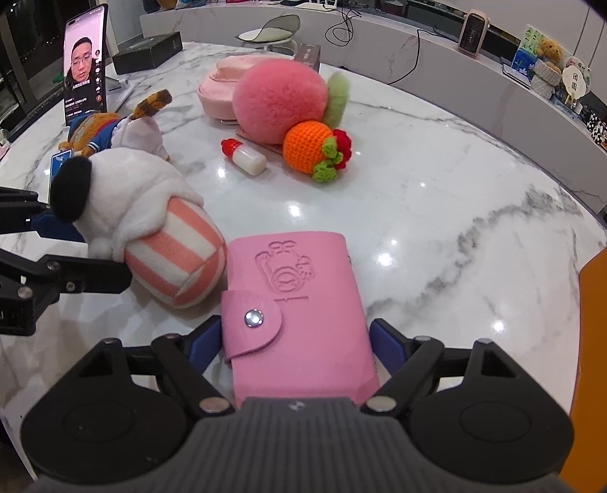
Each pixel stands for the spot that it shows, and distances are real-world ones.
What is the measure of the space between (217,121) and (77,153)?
0.150m

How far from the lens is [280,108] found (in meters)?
0.193

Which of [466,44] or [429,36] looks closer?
[466,44]

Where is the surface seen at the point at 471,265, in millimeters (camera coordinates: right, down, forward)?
(133, 7, 189)

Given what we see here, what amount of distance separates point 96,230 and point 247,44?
4.933 ft

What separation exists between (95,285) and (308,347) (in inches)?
4.44

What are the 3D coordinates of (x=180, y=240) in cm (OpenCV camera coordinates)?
(-5.9, -0.8, 13.4)

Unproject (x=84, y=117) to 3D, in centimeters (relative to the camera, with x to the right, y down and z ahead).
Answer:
(-21.9, -14.2, 20.3)

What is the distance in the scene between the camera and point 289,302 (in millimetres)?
150

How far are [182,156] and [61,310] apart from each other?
174mm

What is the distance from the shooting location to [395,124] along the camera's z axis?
0.278 metres

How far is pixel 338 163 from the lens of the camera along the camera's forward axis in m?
0.211

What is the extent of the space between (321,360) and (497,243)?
184 millimetres

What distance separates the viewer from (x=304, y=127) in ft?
0.654

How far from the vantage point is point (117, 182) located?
12.2 centimetres

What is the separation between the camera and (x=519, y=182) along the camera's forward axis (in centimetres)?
24.6

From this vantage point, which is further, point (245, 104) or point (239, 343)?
point (245, 104)

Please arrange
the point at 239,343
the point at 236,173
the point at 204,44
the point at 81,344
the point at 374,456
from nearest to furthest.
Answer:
1. the point at 374,456
2. the point at 239,343
3. the point at 81,344
4. the point at 236,173
5. the point at 204,44

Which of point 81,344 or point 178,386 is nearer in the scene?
point 178,386

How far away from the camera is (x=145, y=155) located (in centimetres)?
13.8

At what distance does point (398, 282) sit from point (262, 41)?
1338 mm

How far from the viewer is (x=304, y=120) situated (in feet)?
0.672

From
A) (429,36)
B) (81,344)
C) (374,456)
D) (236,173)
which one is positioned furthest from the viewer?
(429,36)
